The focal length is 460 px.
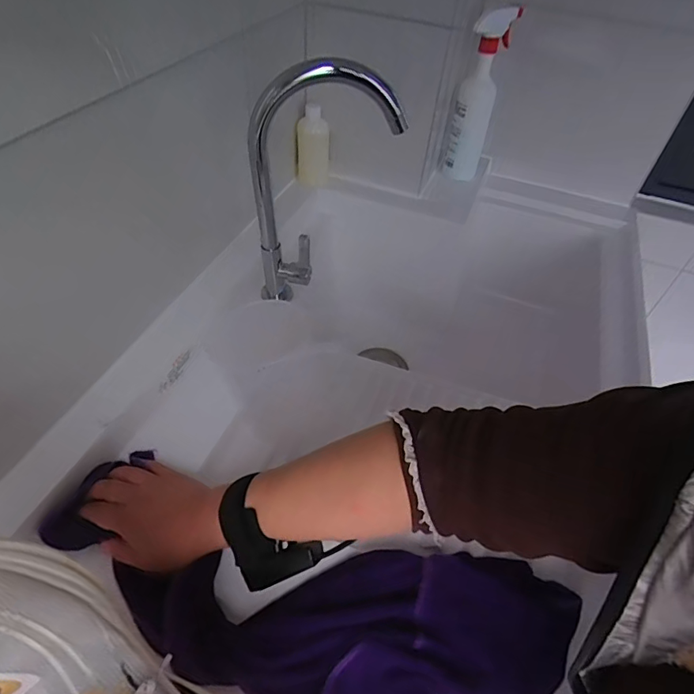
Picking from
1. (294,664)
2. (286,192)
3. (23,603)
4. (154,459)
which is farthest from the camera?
(286,192)

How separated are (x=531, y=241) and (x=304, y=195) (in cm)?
48.9

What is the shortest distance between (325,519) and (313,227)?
2.339ft

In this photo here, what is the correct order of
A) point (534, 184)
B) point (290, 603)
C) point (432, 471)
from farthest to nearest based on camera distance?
point (534, 184) > point (290, 603) > point (432, 471)

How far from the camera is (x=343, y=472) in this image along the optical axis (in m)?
0.344

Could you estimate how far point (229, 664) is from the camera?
1.197ft

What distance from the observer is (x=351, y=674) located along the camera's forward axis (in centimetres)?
37.8

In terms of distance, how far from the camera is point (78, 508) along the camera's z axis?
0.454 m

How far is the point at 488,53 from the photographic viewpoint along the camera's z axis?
2.654 ft

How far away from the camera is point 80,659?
0.239 metres

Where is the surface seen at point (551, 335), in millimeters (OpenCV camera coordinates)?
(502, -28, 1133)

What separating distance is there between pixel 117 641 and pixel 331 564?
216 millimetres

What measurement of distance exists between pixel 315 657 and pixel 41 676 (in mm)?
218

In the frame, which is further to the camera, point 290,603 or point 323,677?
point 290,603

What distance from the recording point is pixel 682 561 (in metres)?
0.181

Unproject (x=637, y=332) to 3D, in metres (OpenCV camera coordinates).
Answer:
(0.708, -0.034, 1.125)

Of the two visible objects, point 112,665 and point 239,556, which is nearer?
point 112,665

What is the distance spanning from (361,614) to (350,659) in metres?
0.034

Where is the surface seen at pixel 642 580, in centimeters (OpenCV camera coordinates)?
(12.8, 10.1, 19.9)

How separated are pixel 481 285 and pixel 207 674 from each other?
90.3 cm

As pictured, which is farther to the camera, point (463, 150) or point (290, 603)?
point (463, 150)

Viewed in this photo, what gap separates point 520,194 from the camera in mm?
1016

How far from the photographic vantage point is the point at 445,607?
413 mm
